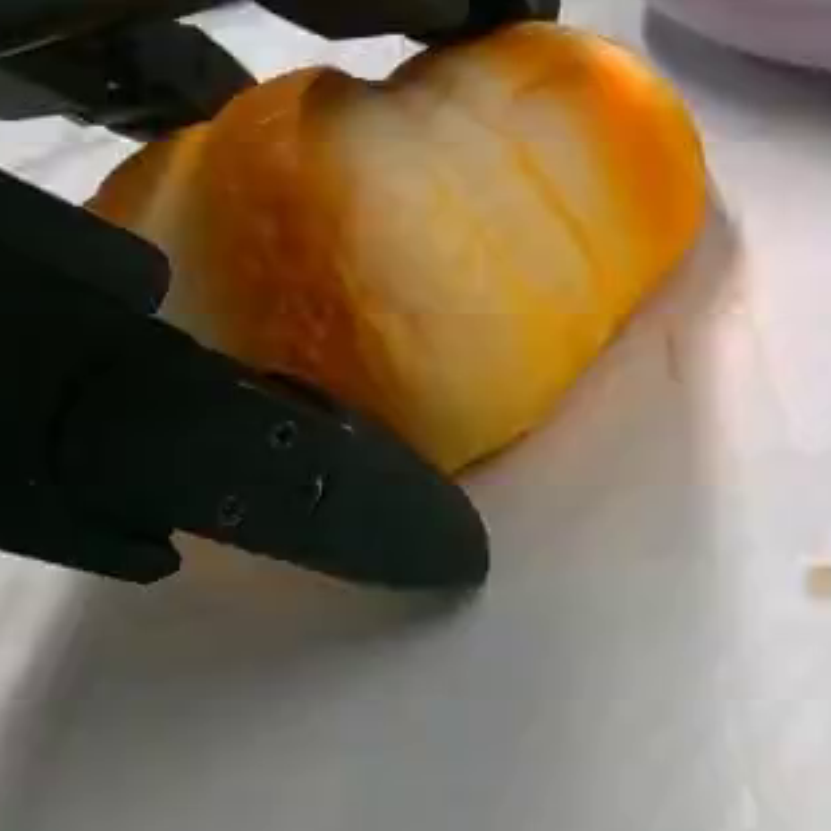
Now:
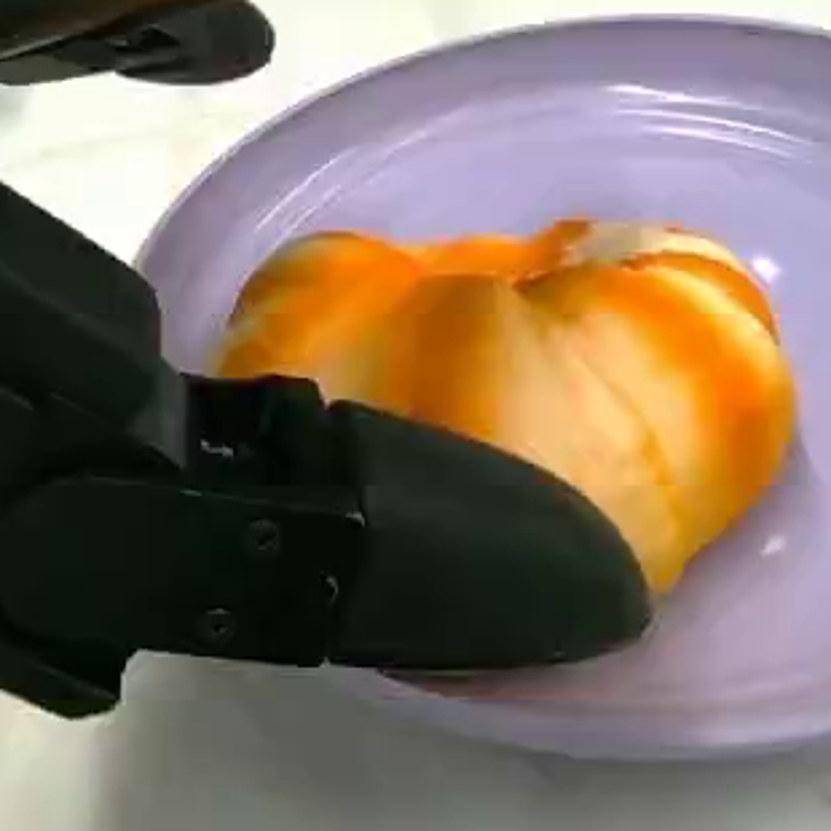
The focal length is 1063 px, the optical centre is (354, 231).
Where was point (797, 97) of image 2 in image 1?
out of view
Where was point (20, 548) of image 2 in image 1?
on the gripper
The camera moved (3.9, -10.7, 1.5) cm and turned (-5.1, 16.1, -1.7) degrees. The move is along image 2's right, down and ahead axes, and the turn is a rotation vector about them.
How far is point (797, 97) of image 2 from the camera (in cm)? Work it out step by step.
Match in image 1: out of view, so can't triangulate
Depth by eye ≈ 25.8 cm
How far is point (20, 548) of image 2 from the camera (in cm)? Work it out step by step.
Match in image 1: it moves with the camera, so can't triangulate
Depth by eye ≈ 9.1 cm
